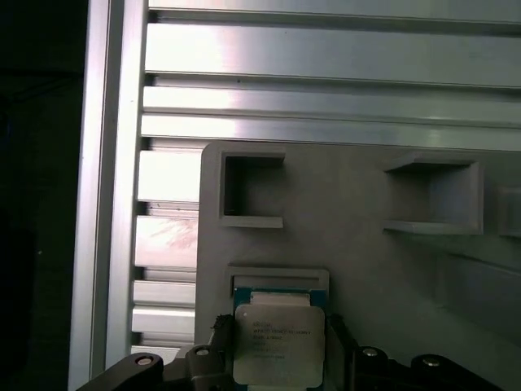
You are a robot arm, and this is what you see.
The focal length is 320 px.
the grey slotted plastic block at (448, 181) width (real) (inches): 1.8
the grey slotted plastic block at (448, 181) depth from viewpoint (inches): 6.6
